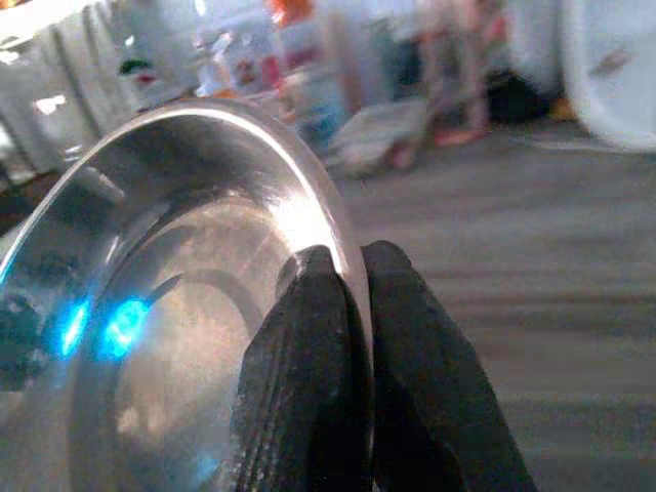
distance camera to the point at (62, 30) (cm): 92.4
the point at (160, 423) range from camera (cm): 14.2
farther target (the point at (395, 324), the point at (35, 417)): point at (35, 417)
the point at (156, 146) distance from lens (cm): 13.8
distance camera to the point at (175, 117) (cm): 12.1
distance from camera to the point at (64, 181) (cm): 15.1
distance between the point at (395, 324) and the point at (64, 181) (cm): 14.1
